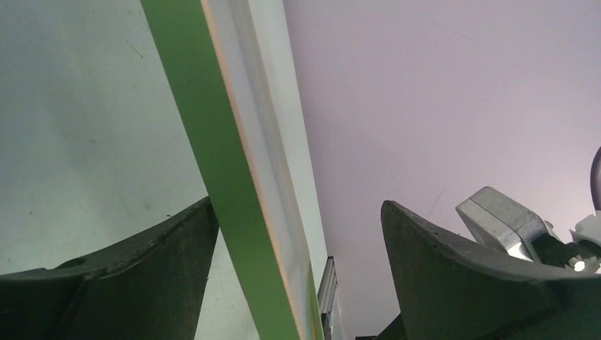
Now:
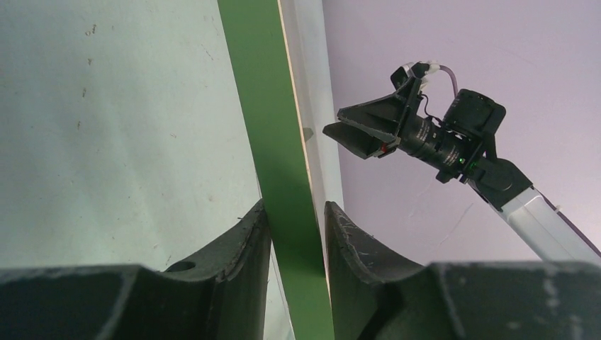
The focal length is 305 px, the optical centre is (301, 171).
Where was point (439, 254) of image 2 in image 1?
hidden
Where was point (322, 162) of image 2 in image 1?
[289, 159]
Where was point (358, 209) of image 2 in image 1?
[332, 203]
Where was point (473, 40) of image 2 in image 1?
[433, 28]
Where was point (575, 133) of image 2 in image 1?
[533, 116]
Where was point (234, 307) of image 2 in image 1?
on the gripper
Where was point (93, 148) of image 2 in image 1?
out of view
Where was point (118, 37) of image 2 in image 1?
[1, 33]
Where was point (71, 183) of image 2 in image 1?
out of view
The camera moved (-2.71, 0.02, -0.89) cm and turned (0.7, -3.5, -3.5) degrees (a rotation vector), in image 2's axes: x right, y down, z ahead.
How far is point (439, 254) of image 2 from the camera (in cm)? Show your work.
Same point in image 1: hidden, so can't triangulate
Depth ≈ 78.7 cm
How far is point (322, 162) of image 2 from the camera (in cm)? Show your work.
Same point in image 1: (289, 159)
Lens distortion: small
Without the rotation = (289, 159) rotated by (-0.7, 3.5, 3.5) degrees = (308, 163)
Shift in x = 308 − 322 = -14 px
Pixels from centre = 308 − 301 = 7 px
Depth = (focal length × move right − pixels from centre × move ahead) / shift = (305 × (-2.71) − 7 × (-0.89)) / (-14) = (-826.55 − (-6.23)) / (-14) = -820.32 / (-14) = 58.6 cm
